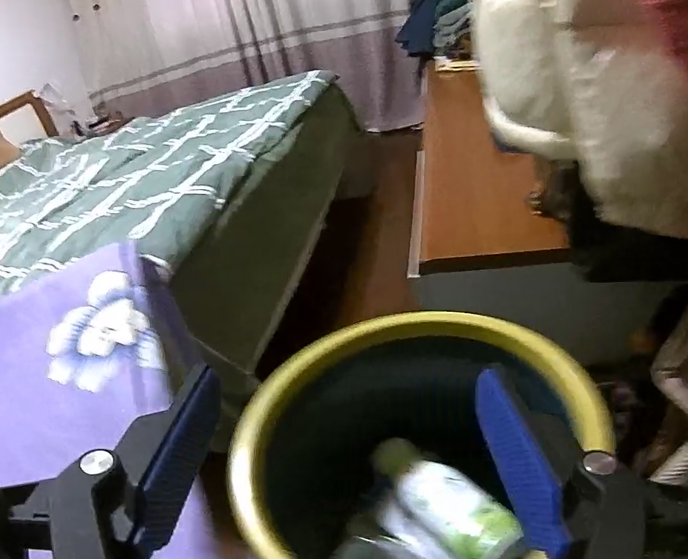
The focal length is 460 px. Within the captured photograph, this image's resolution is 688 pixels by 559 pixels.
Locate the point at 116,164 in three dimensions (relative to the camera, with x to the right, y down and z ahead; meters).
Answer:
(-0.852, -0.423, 1.522)

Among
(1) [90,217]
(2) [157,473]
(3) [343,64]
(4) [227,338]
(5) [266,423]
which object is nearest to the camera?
(2) [157,473]

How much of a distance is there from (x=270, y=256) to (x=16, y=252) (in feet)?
2.482

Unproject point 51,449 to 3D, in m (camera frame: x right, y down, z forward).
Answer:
(-0.195, 0.116, 0.244)

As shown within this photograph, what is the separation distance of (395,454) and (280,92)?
1791 mm

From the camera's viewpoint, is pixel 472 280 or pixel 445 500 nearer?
pixel 445 500

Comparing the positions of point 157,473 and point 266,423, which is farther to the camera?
point 266,423

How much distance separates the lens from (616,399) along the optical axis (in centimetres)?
61.4

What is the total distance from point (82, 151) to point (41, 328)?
2.166 metres

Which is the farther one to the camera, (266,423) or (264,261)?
(264,261)

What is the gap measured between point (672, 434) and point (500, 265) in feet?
1.085

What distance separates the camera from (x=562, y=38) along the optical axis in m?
0.217

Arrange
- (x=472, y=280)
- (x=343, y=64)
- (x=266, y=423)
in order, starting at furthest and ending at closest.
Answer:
1. (x=343, y=64)
2. (x=472, y=280)
3. (x=266, y=423)

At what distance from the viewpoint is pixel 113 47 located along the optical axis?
2.799 metres

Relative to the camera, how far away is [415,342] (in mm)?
354

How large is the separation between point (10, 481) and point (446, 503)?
1.046 ft

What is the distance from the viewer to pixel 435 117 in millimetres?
1173

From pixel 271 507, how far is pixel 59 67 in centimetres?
361.4

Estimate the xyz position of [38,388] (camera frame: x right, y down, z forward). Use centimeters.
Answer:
(-24.3, 9.0, 29.7)

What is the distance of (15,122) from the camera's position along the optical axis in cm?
228.7

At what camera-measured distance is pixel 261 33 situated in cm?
266.5

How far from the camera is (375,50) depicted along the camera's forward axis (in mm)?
2577

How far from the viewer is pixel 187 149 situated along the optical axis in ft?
4.618
